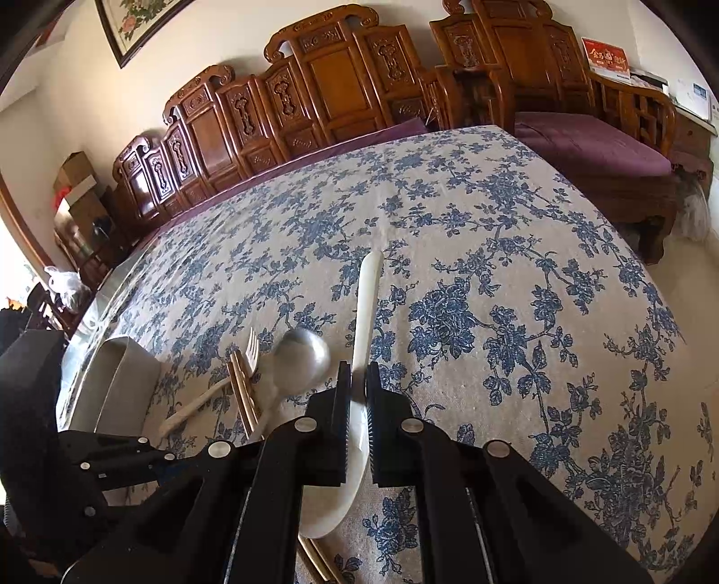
As for the point at 528,227 and the point at 494,112, the farther away is the point at 494,112.
From the lens, the point at 383,288 is about 9 inches away.
In camera coordinates, the point at 592,296 has a depth of 6 inches.
A string stretched from the point at 383,288 to the point at 494,112 would measure 26 inches.
Between the point at 184,453 and the point at 270,344, the distance is 5 inches.
Measured point to point, the point at 592,296 and the point at 528,227 are 4 inches apart.
